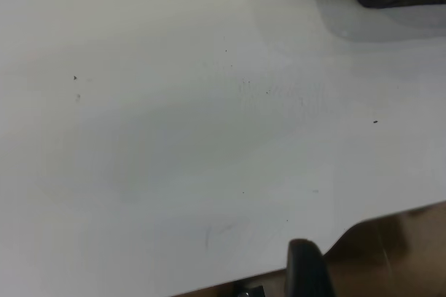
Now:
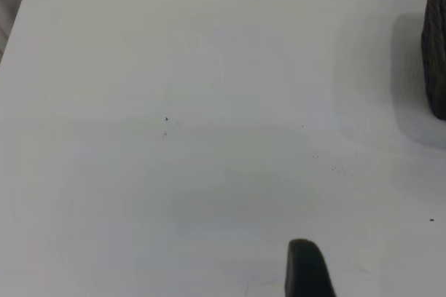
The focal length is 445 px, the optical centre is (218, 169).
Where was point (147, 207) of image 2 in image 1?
[82, 184]
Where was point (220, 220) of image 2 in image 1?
[163, 178]
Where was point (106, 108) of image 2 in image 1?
[2, 81]
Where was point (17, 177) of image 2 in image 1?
out of view
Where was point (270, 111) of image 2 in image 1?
[188, 42]
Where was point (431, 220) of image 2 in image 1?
[375, 121]
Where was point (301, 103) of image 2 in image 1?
[219, 24]
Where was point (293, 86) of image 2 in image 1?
[206, 6]
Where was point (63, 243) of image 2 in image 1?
[1, 245]
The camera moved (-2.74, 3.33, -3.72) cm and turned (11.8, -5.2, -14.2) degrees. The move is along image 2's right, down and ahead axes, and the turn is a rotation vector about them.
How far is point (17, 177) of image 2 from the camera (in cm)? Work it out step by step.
In image 1: out of view, so can't triangulate
Estimated depth ≈ 48.6 cm
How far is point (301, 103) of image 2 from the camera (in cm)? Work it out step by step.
In image 1: (219, 24)
Lens distortion: small
With the camera's turn undone = (219, 24) rotated by (-11.8, 5.2, 14.2) degrees = (282, 128)
Parallax in y = 128 - 103 = 25 px
Pixels from centre = 128 - 169 = -41 px
Depth = (focal length × move down - pixels from centre × move ahead) / parallax = (445 × 3.33 - (-41) × (-3.72)) / 25 = (1481.85 - 152.52) / 25 = 1329.33 / 25 = 53.2 cm
